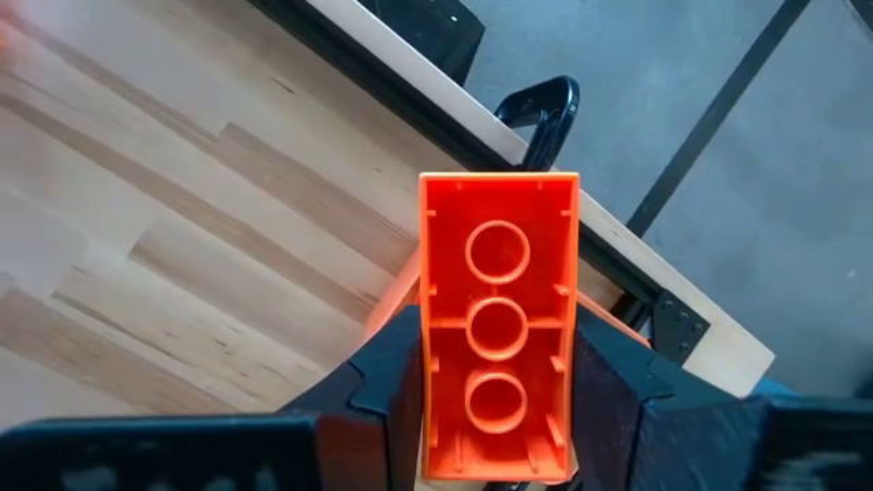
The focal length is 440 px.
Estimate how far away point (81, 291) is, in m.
0.292
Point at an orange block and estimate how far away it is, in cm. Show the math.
Location: (498, 217)
Opposite edges: (423, 327), (573, 327)
Span in pixels = 573 - 423 = 150 px
True span ≈ 3.0 cm
Depth = focal length × true span / span in pixels = 440 × 3.0 / 150 = 8.8 cm
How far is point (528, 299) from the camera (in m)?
0.092
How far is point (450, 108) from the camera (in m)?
0.311
